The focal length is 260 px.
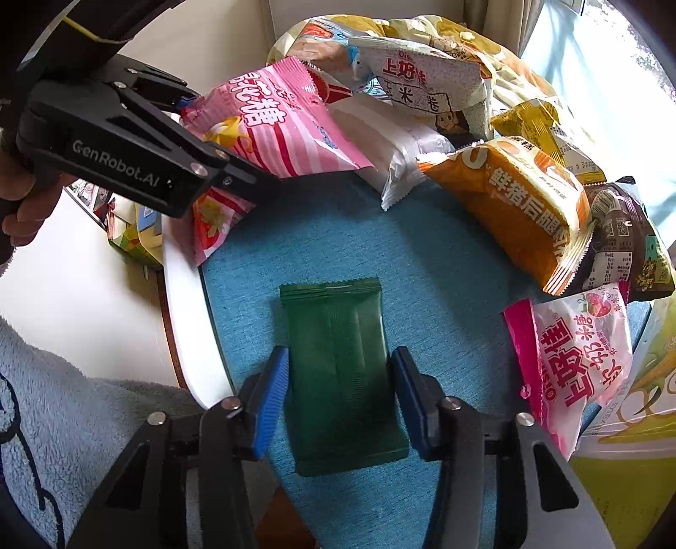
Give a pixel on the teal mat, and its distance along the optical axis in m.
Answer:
(423,262), 0.146 m

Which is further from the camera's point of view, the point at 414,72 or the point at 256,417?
the point at 414,72

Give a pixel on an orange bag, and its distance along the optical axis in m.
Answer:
(520, 203), 0.119 m

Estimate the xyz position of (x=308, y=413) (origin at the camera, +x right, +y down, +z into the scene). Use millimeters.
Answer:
(-13, 58, 110)

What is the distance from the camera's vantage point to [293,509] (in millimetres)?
99

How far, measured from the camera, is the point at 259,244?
15.3 cm

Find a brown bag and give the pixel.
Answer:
[625, 237]

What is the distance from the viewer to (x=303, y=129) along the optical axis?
116 mm

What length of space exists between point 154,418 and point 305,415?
0.221 feet

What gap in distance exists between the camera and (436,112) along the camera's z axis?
0.160 m

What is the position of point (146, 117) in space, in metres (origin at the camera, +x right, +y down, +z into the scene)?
(-0.082, -0.073, 0.070)

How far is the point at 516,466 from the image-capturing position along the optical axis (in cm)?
4.8

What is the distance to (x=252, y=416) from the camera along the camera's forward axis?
0.241ft

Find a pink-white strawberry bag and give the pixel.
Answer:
(583, 359)

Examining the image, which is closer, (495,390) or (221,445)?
(221,445)

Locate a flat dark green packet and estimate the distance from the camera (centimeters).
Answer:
(338, 338), 12.1 centimeters

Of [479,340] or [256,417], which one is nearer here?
[256,417]

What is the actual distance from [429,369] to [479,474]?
0.079 metres

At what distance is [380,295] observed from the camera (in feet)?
0.420

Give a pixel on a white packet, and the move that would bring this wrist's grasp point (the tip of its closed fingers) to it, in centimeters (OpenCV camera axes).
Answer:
(393,144), offset (3.6, -13.0, 2.0)

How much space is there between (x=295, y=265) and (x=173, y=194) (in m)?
0.079

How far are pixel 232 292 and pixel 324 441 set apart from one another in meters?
0.095

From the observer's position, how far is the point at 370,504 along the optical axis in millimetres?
99
